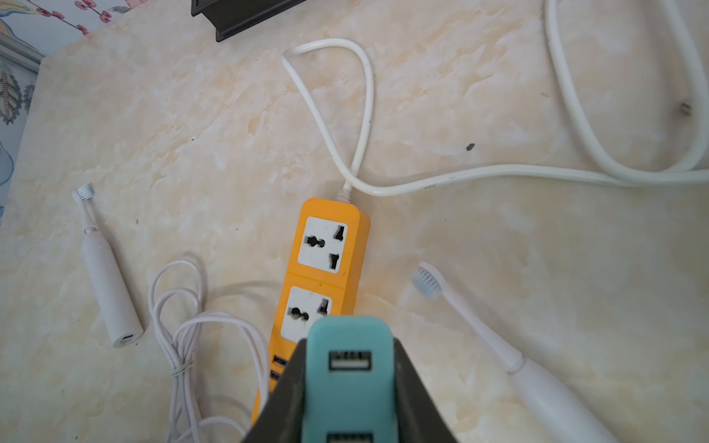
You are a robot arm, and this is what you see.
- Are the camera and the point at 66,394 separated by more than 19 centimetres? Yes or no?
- yes
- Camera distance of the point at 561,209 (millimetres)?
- 179 millimetres
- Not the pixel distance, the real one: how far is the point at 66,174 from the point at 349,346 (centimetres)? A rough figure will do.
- 51 centimetres
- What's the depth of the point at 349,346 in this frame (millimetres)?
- 73 millimetres
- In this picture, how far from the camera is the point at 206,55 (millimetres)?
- 315 millimetres
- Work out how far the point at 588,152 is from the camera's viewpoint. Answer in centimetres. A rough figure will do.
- 18 centimetres
